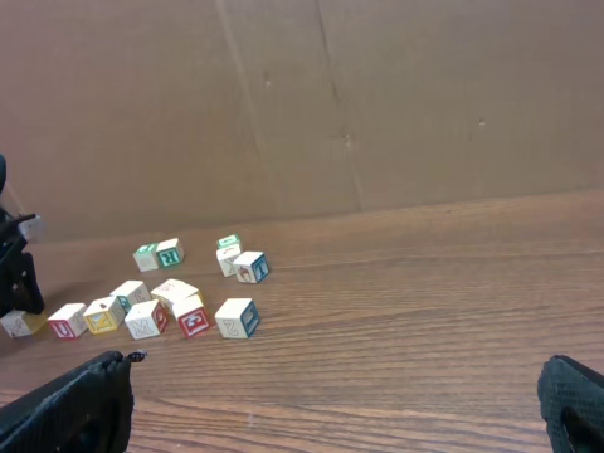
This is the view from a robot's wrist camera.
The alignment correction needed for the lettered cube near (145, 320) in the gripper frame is 22.3 cm left and 21.1 cm down.
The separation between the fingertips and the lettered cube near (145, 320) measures 42.3 cm.
